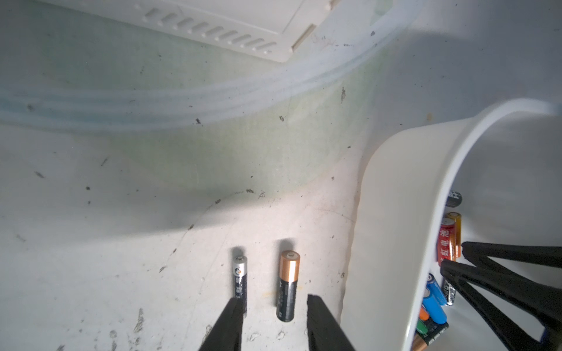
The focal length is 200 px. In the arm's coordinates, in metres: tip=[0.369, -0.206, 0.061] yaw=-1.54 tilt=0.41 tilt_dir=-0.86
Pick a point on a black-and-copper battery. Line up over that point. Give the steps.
Black-and-copper battery: at (289, 261)
Going straight down, the gripper lands at: (253, 248)
Offset right in the picture ≈ 0.023 m
Offset up in the picture ≈ -0.008 m
Picture right, in the arm's axes = (cos(yaw), sin(yaw)) = (cos(-1.54), sin(-1.54)) = (0.031, -1.000)
Picture up, in the arm's axes = (-sin(yaw), cos(yaw)) = (1.000, 0.031)
Move = offset right * picture right + offset up * picture up = 0.023 * (0.031, -1.000) + (-0.008) * (1.000, 0.031) = (-0.007, -0.023) m
New position = tip + move = (0.369, -0.206) + (-0.007, -0.023) = (0.362, -0.229) m
Length of the move = sqrt((-0.007)^2 + (-0.023)^2) = 0.024 m
Lined up already (within 0.02 m)? 0.024 >= 0.02, so no
